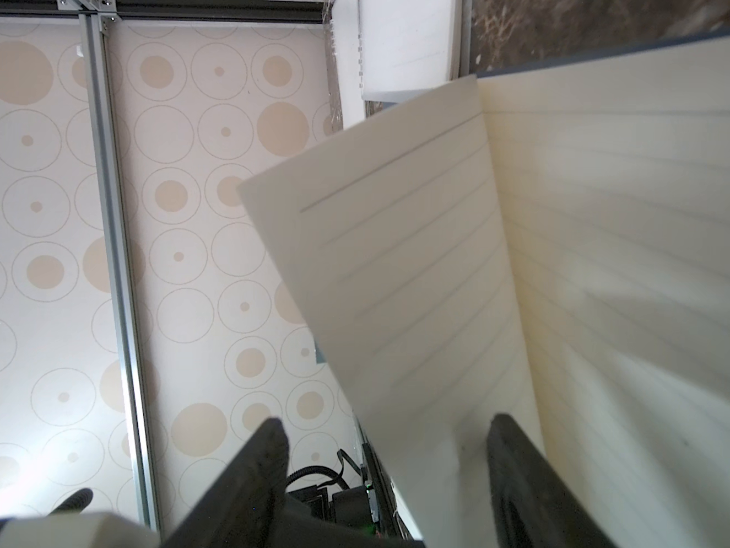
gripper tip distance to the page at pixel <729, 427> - 7.2 centimetres
